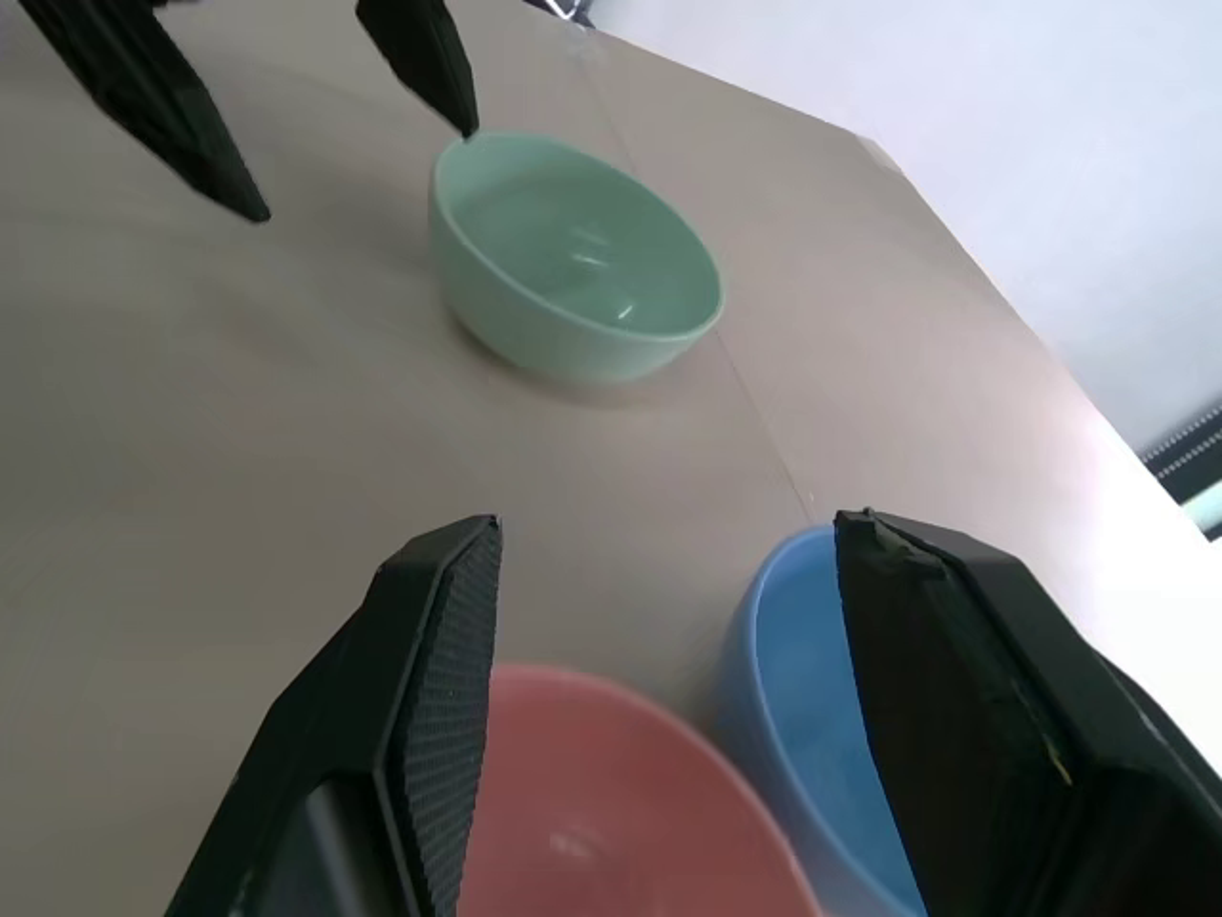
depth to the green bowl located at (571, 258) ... 36 centimetres.
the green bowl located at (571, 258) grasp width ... 11 centimetres.
